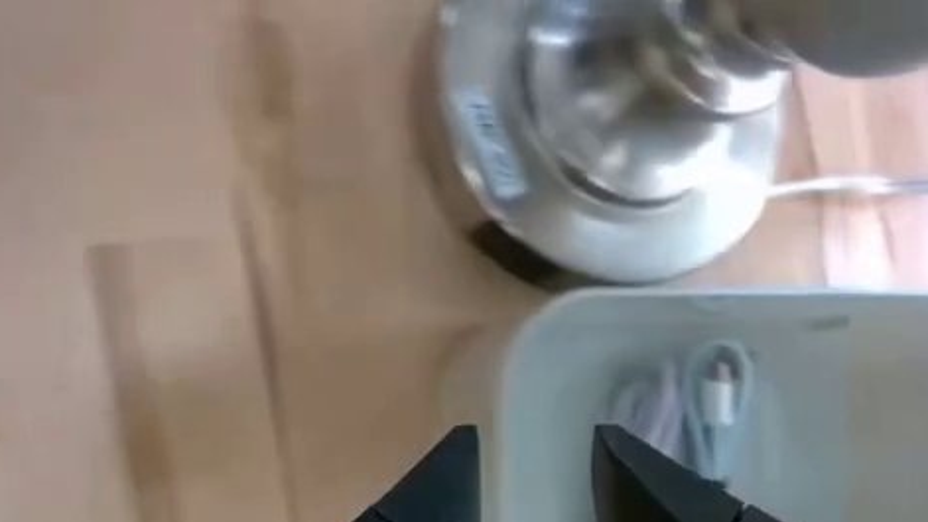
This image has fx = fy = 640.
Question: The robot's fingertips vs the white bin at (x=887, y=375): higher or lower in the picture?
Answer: In the picture, the robot's fingertips appear lower than the white bin at (x=887, y=375).

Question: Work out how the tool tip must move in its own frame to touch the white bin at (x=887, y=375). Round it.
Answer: You'd move 14cm right, 4cm down and 13cm forward.

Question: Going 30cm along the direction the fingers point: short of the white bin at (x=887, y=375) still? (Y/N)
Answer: N

